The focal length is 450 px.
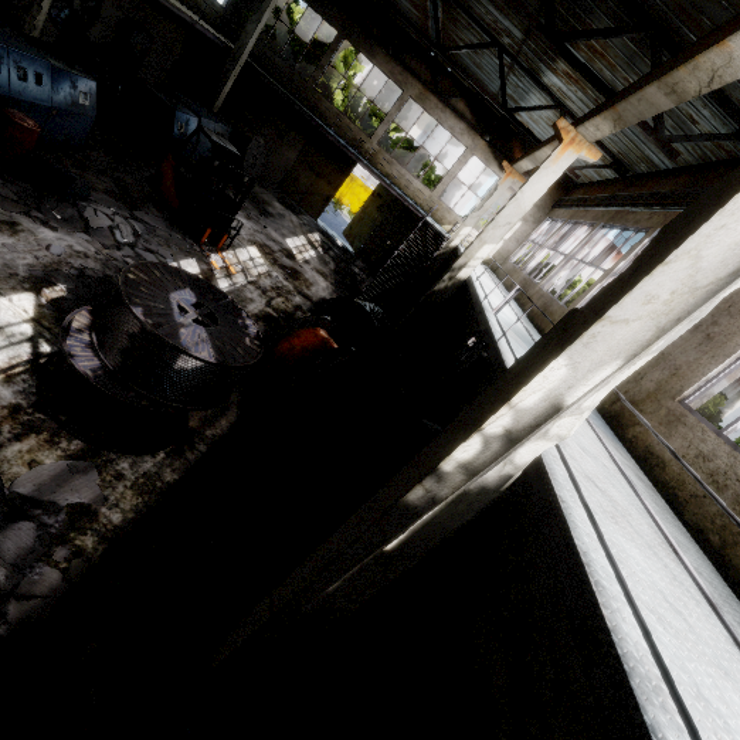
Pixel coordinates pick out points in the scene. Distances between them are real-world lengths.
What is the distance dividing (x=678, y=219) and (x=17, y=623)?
5950 millimetres

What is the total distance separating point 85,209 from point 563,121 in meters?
10.4

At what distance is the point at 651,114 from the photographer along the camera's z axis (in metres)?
7.09

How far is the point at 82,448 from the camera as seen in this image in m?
5.55

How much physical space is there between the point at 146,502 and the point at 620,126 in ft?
32.2

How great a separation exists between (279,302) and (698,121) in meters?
10.7

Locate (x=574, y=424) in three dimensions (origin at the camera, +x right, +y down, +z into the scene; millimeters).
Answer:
(1295, 345, 2921)

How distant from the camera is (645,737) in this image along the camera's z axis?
158cm

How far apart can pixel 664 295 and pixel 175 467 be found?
237 inches

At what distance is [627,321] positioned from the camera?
8.75 feet

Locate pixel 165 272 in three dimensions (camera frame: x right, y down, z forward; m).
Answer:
(-2.92, -1.39, 6.37)

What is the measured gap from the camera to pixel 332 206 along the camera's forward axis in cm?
3514

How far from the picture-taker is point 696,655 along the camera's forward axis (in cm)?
241

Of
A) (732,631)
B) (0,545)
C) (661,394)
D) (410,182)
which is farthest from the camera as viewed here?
(410,182)

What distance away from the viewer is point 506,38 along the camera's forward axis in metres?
14.1

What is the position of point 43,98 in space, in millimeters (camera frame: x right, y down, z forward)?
(-7111, -5908, 9640)

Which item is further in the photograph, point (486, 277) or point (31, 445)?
point (486, 277)

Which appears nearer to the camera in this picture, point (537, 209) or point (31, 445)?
point (31, 445)

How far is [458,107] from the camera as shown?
21885 millimetres

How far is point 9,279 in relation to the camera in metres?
6.78

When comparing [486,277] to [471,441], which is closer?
[471,441]

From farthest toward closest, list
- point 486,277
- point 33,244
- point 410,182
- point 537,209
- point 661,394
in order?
1. point 537,209
2. point 410,182
3. point 486,277
4. point 33,244
5. point 661,394

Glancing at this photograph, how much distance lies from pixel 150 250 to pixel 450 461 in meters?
9.78
